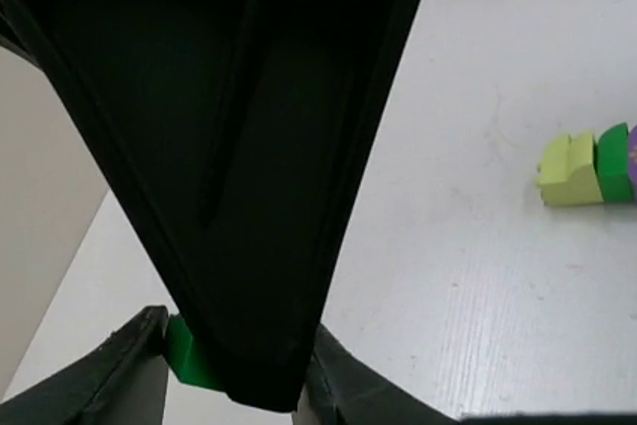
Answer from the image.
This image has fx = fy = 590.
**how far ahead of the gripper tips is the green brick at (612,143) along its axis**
25.2 cm

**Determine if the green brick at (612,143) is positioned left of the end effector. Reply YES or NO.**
NO

